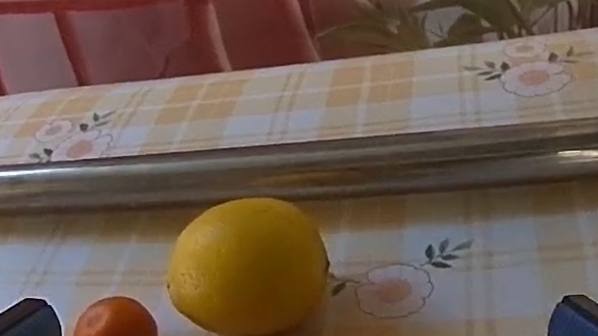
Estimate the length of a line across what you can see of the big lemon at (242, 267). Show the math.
Actual size ≈ 6.0 cm
Endpoints: (168, 267), (327, 267)
Size in pixels = 327 - 168 = 159 px
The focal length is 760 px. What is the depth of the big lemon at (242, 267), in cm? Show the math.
Distance = focal length × actual size / size in pixels = 760 × 6.0 / 159 = 28.7 cm
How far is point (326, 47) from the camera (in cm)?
79.1
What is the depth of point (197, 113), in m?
0.45
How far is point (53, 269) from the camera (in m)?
0.35
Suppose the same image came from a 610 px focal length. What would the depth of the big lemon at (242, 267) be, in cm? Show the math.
Distance = focal length × actual size / size in pixels = 610 × 6.0 / 159 = 23.0 cm
